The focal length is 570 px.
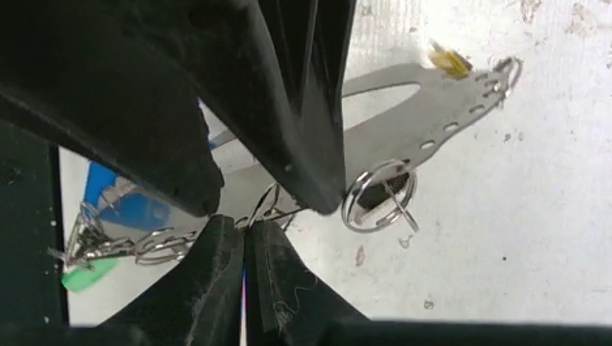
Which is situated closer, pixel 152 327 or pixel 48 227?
pixel 152 327

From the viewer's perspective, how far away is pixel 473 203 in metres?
0.289

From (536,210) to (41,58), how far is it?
253 millimetres

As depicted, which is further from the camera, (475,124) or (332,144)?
(475,124)

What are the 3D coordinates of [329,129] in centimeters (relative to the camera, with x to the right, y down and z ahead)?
(0.5, -1.0, 13.2)

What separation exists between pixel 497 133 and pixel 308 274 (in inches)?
8.06

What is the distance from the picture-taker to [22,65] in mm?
97

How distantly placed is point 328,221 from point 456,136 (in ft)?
0.245

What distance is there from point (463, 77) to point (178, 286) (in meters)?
0.211

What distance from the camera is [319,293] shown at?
9.3 cm

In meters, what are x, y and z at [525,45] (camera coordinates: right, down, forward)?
(0.101, -0.059, 0.271)

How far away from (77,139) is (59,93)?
0.011 meters

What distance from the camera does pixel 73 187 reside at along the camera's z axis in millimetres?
284

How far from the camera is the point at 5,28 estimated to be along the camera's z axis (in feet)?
0.310

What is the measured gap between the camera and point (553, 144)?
0.927 feet

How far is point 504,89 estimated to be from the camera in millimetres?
271

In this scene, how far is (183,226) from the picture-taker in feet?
0.638

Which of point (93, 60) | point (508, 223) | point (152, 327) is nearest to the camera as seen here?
point (152, 327)

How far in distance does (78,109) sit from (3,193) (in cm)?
21.0

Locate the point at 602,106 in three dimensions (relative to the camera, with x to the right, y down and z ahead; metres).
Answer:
(0.139, -0.031, 0.278)

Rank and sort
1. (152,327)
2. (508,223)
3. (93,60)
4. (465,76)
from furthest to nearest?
(508,223) → (465,76) → (93,60) → (152,327)

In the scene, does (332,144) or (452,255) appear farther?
(452,255)

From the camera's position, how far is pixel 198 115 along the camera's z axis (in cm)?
14.9
